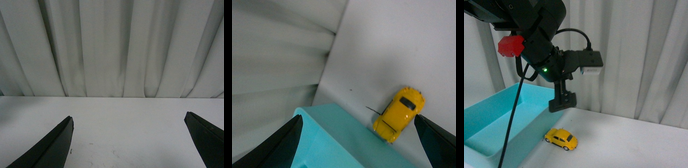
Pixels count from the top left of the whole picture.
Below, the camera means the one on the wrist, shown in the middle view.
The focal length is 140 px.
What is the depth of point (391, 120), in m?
0.225
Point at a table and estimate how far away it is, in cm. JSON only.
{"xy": [389, 42], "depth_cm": 25.9}
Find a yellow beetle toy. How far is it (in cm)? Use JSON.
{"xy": [399, 113], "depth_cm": 21.7}
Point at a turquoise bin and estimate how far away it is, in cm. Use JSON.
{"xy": [337, 140], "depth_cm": 20.8}
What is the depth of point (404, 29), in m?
0.245
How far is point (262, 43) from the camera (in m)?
0.184
